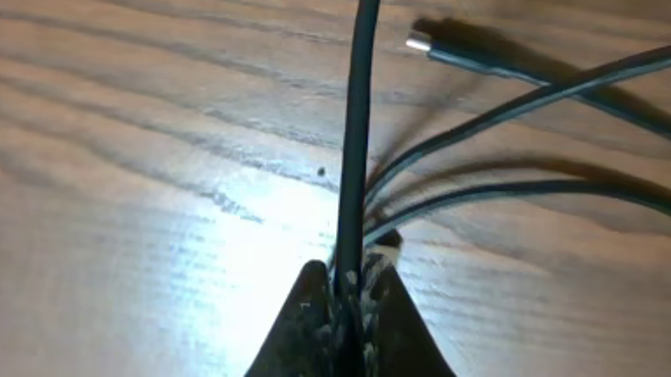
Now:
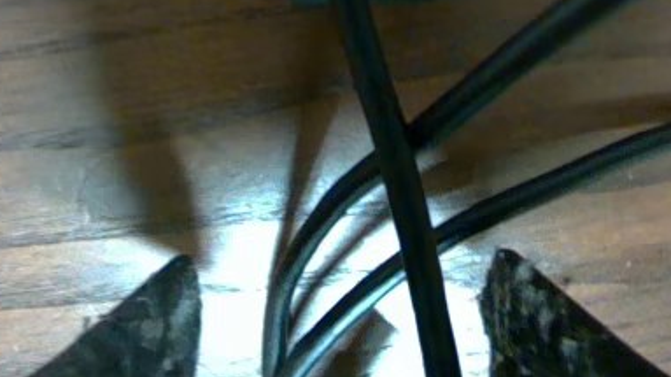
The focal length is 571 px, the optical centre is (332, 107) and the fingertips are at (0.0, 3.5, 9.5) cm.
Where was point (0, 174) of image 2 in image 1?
[258, 87]
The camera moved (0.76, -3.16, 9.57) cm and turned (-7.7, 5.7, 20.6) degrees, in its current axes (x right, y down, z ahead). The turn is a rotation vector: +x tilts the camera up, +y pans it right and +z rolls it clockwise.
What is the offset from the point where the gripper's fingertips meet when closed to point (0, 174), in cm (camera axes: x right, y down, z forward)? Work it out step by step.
Same point in image 1: (258, 87)
Lens distortion: small
Corrected for the turn = (258, 87) rotated by (7.7, -5.7, -20.6) degrees = (183, 49)
Shift in x = 183 - 0 = 183 px
Pixels from centre = 183 - 332 = -149 px
Depth = (focal length * move right - pixels from centre * move ahead) / shift = (571 * 0.76 - (-149) * 9.57) / 183 = (433.96 - (-1425.93)) / 183 = 1859.89 / 183 = 10.2 cm
Right of the camera = (x - centre x) * depth / focal length = (0 - 332) * 10.2 / 571 = -5.9 cm
Down from the camera = (y - centre y) * depth / focal length = (174 - 107) * 10.2 / 571 = 1.2 cm
Offset = (right, down, depth) - fingertips = (-5.9, 1.2, 10.2) - (0.0, 3.5, 9.5) = (-5.9, -2.3, 0.7) cm
Is that point where the fingertips would close? no
